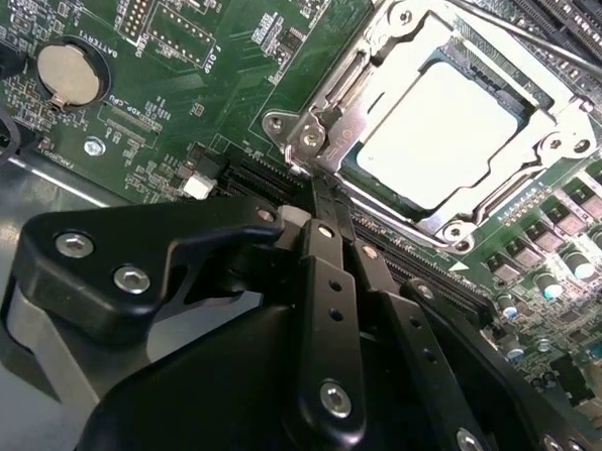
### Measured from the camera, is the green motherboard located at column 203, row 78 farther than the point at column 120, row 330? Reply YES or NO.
YES

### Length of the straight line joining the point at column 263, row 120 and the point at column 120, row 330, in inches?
Close to 4 in.

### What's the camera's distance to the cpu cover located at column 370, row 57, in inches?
The depth is 5 in.

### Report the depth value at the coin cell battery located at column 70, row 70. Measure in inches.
5 in or so.

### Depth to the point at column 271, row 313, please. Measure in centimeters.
It's roughly 8 cm from the lens.

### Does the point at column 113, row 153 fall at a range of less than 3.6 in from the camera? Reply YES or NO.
NO

